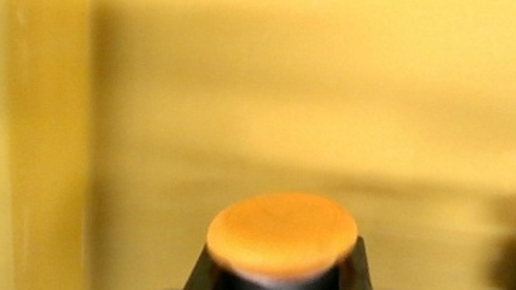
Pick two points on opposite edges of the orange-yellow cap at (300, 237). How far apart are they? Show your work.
Physical size ≈ 3.7 cm
Edges: (208, 237), (356, 237)
Size in the image = 356 - 208 = 148 px
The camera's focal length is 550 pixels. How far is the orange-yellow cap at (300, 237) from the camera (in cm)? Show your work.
Depth = focal length * physical size / size in the image = 550 * 3.7 / 148 = 13.8 cm
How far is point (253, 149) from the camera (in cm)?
18.2
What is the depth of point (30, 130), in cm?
15.4
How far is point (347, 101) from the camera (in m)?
0.18
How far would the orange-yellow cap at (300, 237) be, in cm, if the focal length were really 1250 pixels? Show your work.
Depth = focal length * physical size / size in the image = 1250 * 3.7 / 148 = 31.2 cm
